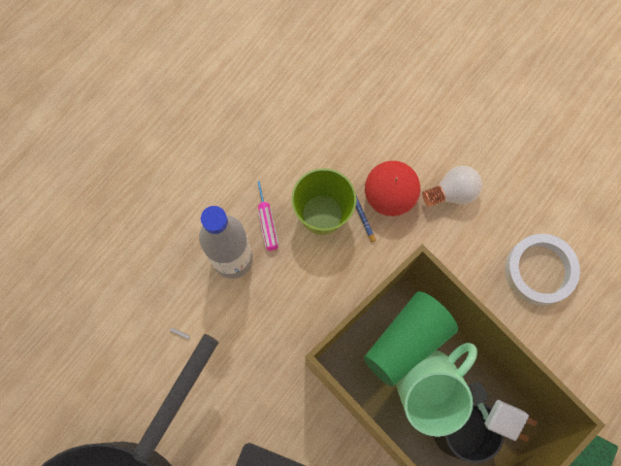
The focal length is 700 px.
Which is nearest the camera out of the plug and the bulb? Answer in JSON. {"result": "plug"}
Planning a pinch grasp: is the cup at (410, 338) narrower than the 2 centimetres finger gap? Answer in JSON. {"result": false}
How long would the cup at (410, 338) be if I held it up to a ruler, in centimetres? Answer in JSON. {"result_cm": 11.6}
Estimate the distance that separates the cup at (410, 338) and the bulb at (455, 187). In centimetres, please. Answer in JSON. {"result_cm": 27.1}
